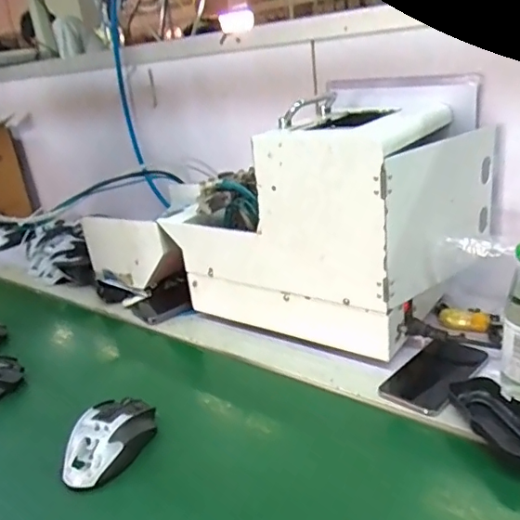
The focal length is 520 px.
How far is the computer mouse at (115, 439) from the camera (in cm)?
53.8
